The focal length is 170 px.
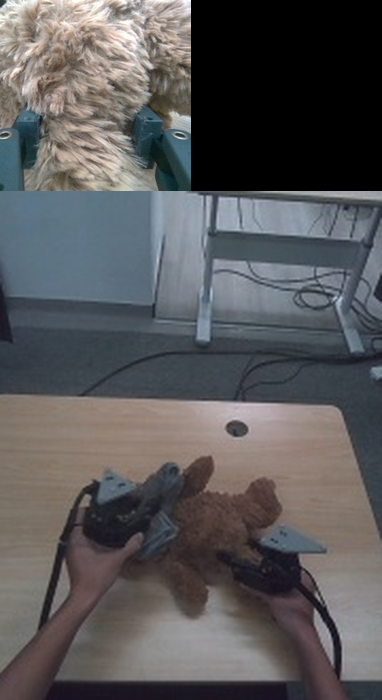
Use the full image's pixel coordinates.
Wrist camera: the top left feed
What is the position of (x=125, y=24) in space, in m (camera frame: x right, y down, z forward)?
(0.013, -0.031, 0.078)

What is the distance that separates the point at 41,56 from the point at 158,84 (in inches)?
2.29

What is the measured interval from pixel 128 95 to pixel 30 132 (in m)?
0.04

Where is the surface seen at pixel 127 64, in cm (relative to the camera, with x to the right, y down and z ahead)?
(1.3, -1.3, 7.6)

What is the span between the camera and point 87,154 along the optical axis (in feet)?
0.24

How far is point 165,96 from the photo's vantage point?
93mm

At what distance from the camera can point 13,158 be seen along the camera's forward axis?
2.09 inches

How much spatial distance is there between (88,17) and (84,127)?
4.7 cm

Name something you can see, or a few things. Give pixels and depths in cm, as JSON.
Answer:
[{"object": "bear", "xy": [77, 79], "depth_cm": 7.5}]

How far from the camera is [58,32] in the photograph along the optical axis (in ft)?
0.24

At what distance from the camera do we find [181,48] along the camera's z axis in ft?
0.28

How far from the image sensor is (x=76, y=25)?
74mm

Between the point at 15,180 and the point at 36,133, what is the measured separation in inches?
1.05

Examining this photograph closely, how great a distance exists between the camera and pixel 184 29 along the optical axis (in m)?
0.09

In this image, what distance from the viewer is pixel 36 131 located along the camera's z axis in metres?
0.07
